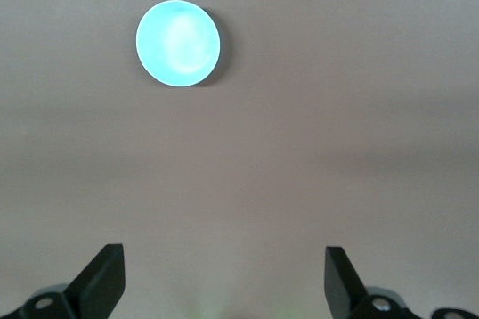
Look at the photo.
### Planning a pinch grasp on the light blue bowl at pixel x=178, y=43: how wide is it?
Around 11.9 centimeters across.

### Give the depth of the light blue bowl at pixel x=178, y=43 relative to the camera.
Around 52.6 centimeters.

